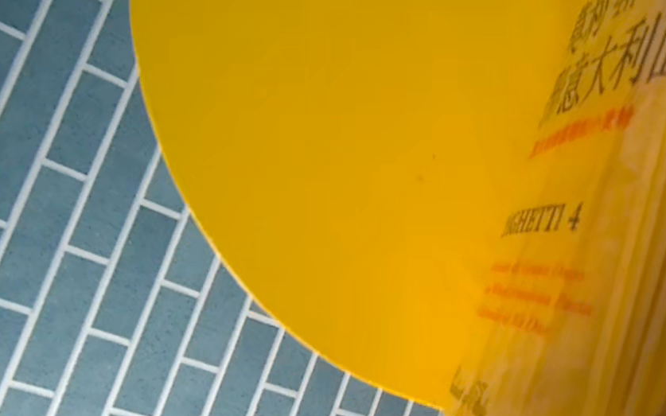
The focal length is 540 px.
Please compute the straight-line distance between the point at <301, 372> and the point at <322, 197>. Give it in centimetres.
48.0
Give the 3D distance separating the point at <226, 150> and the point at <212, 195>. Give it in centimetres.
1.1
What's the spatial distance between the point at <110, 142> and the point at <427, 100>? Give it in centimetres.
50.1
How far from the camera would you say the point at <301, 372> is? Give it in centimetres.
60.1
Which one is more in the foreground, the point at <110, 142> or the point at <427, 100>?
point at <427, 100>
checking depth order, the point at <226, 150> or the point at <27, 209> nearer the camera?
point at <226, 150>
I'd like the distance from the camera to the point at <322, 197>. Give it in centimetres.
15.3
